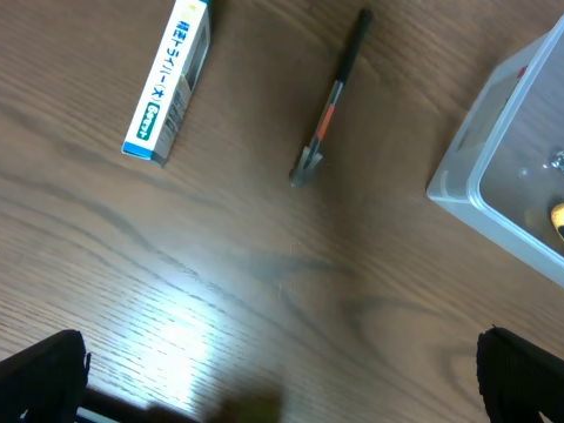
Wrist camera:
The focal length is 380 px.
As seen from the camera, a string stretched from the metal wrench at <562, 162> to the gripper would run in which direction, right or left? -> Left.
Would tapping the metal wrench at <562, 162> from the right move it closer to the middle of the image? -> Yes.
